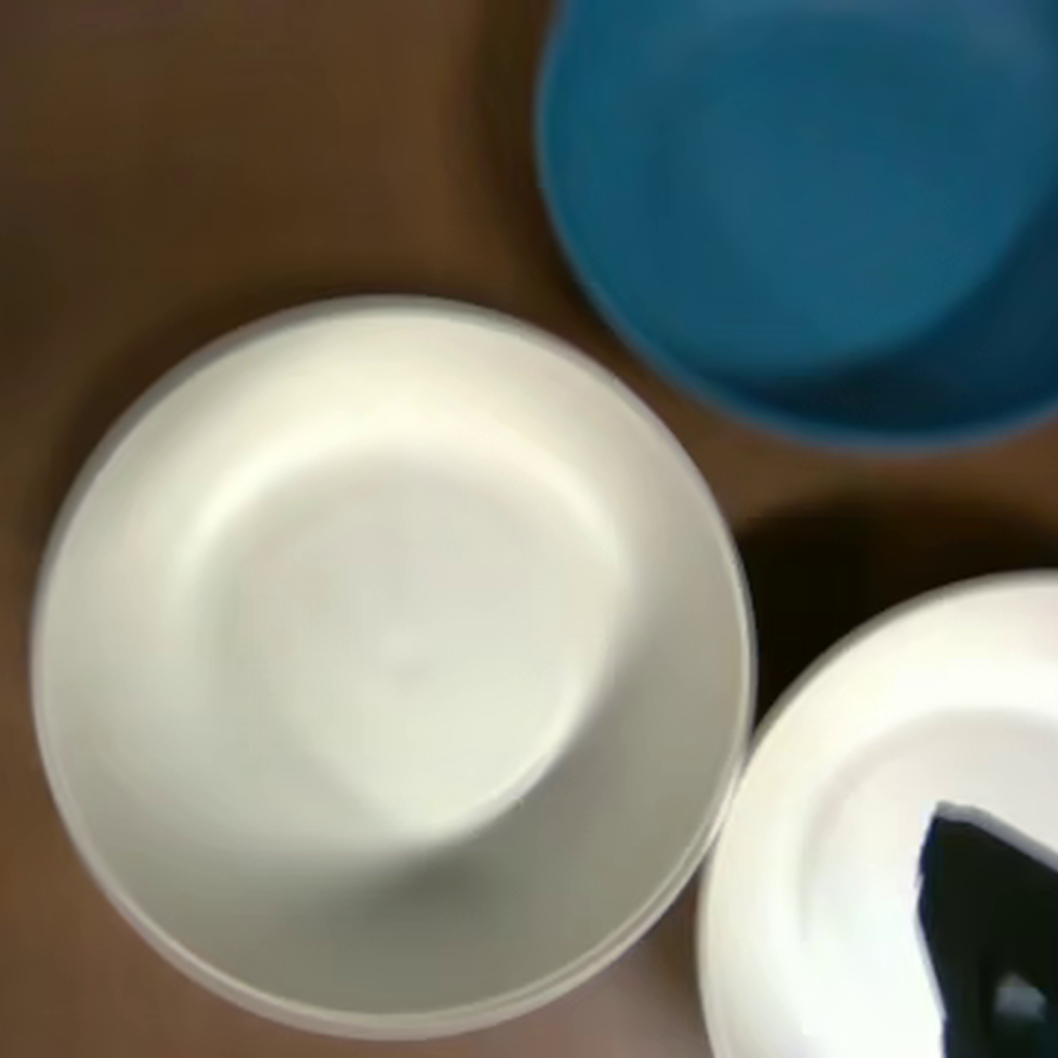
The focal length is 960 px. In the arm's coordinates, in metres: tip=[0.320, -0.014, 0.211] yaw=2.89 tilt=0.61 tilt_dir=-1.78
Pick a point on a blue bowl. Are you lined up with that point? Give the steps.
Blue bowl: at (886, 189)
Going straight down, the gripper lands at: (441, 757)
Gap right in the picture ≈ 0.159 m
Gap up in the picture ≈ 0.199 m
Picture right, in the arm's axes = (cos(yaw), sin(yaw)) = (cos(2.89), sin(2.89)) = (-0.969, 0.249)
Picture up, in the arm's axes = (-sin(yaw), cos(yaw)) = (-0.249, -0.969)
Move = gap right × picture right + gap up × picture up = 0.159 × (-0.969, 0.249) + 0.199 × (-0.249, -0.969) = (-0.204, -0.153) m
Target = tip + move = (0.320, -0.014) + (-0.204, -0.153) = (0.116, -0.167) m
Length of the move = √((-0.204)² + (-0.153)²) = 0.255 m
Lined up (within 0.02 m)? 0.255 ≥ 0.02, so no
